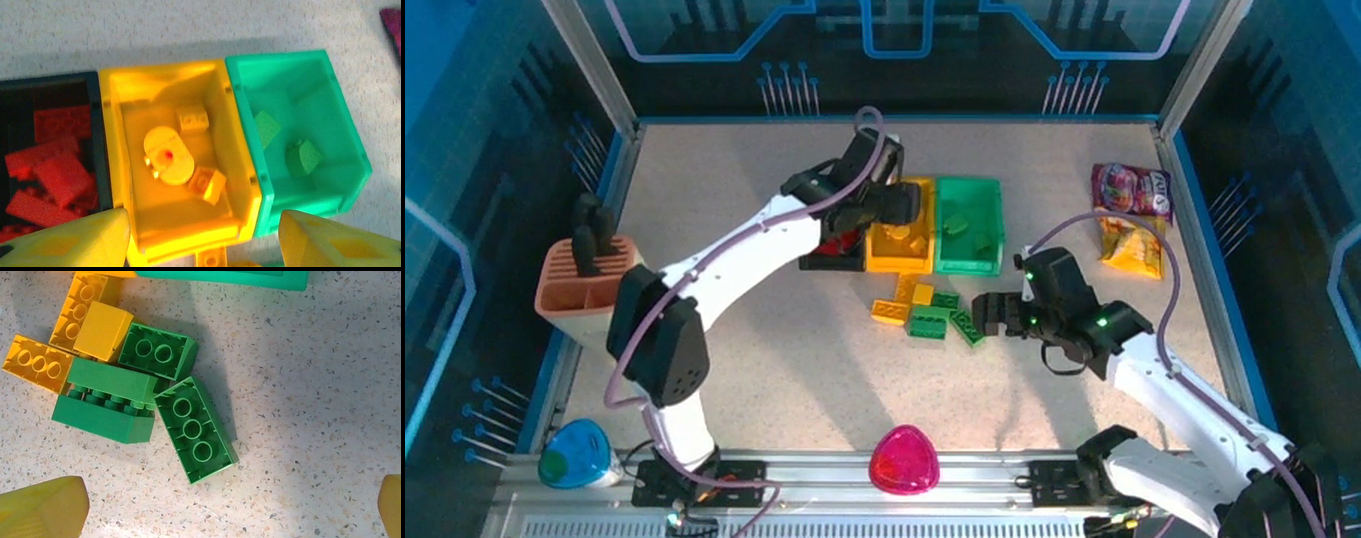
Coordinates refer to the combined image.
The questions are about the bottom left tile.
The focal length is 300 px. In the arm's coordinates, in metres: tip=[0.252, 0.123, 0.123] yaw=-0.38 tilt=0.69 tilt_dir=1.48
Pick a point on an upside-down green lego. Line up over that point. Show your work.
Upside-down green lego: at (194, 429)
Where the gripper would land: (270, 463)
Gap right in the image ≈ -0.049 m
Gap up in the image ≈ 0.023 m
Image right, in the arm's axes = (cos(yaw), sin(yaw)) = (cos(-0.38), sin(-0.38)) = (0.929, -0.371)
Image up, in the arm's axes = (-sin(yaw), cos(yaw)) = (0.371, 0.929)
Move = gap right × image right + gap up × image up = -0.049 × (0.929, -0.371) + 0.023 × (0.371, 0.929) = (-0.037, 0.040) m
Target = tip + move = (0.252, 0.123) + (-0.037, 0.040) = (0.215, 0.163) m
Distance to move = √((-0.037)² + 0.040²) = 0.054 m
Lined up before the move (within 0.02 m)? 0.054 ≥ 0.02, so no
